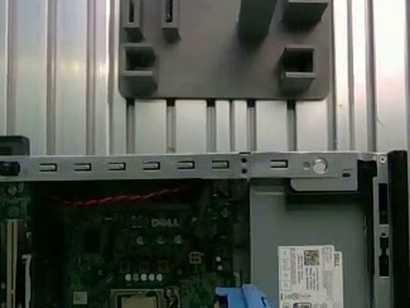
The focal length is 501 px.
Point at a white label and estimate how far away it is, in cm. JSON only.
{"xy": [314, 302], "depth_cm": 33.2}
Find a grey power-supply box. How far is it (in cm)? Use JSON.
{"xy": [312, 216], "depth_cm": 33.4}
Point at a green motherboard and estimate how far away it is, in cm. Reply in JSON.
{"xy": [91, 259], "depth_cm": 47.1}
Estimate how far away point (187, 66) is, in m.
0.488
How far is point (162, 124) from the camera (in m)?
0.489
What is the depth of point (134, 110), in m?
0.493
